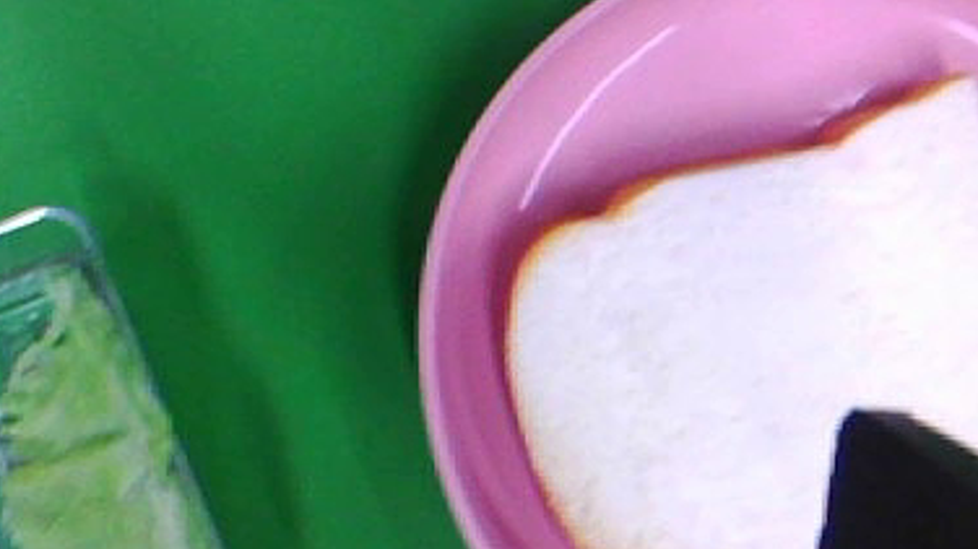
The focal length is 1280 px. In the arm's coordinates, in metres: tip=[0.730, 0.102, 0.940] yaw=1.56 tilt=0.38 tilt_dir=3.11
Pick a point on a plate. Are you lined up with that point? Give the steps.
Plate: at (726, 50)
Where the gripper would land: (285, 309)
Gap right in the picture: about 0.111 m
Gap up in the picture: about 0.068 m
Picture right, in the arm's axes = (cos(yaw), sin(yaw)) = (cos(1.56), sin(1.56)) = (0.011, 1.000)
Picture up, in the arm's axes = (-sin(yaw), cos(yaw)) = (-1.000, 0.011)
Move = gap right * picture right + gap up * picture up = 0.111 * (0.011, 1.000) + 0.068 * (-1.000, 0.011) = (-0.067, 0.112) m
New position = tip + move = (0.730, 0.102) + (-0.067, 0.112) = (0.663, 0.214) m
Length of the move = sqrt((-0.067)^2 + 0.112^2) = 0.131 m
Lined up (within 0.02 m)? 0.131 >= 0.02, so no
